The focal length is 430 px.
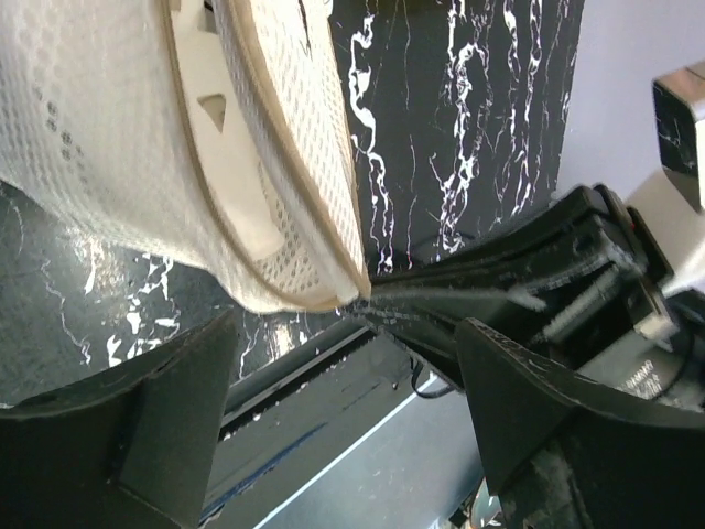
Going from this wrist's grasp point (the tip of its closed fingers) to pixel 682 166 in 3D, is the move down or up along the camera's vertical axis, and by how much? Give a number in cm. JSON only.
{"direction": "up", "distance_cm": 5.7}

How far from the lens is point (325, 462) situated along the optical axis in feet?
1.466

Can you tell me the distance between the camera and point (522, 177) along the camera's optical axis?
0.562 meters

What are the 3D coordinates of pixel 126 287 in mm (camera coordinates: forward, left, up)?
(253, 135, -11)

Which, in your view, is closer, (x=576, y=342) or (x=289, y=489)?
(x=576, y=342)

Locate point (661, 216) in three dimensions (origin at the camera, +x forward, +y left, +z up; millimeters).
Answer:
(168, -122, 21)

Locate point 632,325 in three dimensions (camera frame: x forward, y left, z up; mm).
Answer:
(150, -98, -20)

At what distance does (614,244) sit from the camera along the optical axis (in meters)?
0.151

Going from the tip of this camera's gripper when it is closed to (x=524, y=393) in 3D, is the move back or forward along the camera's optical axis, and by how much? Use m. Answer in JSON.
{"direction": "back", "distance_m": 0.058}

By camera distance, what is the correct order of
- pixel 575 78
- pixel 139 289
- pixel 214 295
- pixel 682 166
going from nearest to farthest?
pixel 682 166 → pixel 139 289 → pixel 214 295 → pixel 575 78

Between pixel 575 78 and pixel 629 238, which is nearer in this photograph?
pixel 629 238

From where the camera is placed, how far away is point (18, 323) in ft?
0.725

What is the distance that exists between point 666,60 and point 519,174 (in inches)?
9.14

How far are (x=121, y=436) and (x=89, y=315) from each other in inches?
8.02

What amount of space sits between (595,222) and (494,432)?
0.095 metres

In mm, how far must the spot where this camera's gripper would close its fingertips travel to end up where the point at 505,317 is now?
78

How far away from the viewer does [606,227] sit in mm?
160

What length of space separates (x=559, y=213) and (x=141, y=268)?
8.99 inches

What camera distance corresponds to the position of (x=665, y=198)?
0.559ft

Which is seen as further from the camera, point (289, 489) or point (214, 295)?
point (289, 489)

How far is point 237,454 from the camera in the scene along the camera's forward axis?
35.8cm

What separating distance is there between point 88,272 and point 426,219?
307mm

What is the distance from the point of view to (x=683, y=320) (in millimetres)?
174

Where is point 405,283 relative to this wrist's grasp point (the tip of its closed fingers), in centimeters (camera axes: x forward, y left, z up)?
(5.1, -2.6, 1.2)

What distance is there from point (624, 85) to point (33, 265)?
689mm

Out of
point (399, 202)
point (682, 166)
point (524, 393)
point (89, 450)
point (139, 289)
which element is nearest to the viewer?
point (89, 450)

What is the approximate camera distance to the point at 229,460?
1.159 ft
